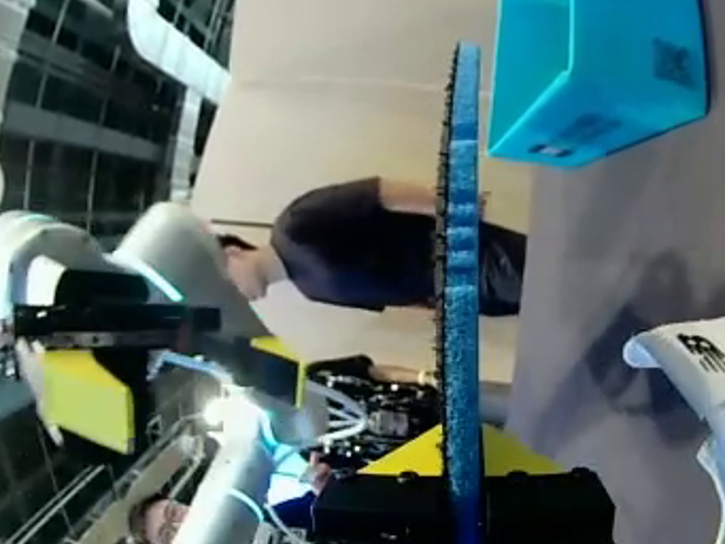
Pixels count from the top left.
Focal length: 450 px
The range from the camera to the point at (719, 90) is 27.0 centimetres.
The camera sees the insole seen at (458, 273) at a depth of 7.3 centimetres.
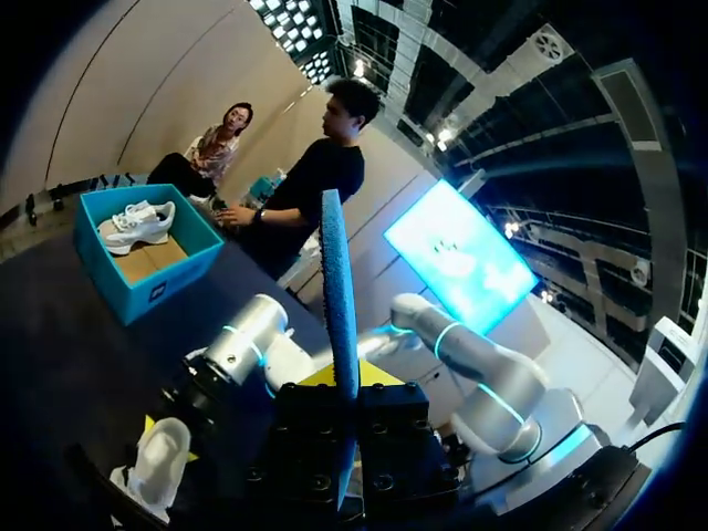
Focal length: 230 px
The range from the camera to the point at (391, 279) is 207.8 centimetres.
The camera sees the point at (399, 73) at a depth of 393.4 centimetres.
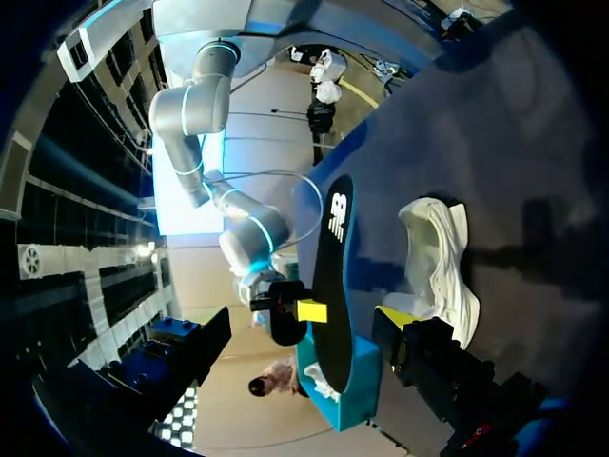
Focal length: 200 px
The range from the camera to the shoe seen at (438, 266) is 22.4 centimetres.
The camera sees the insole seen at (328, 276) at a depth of 21.8 centimetres.
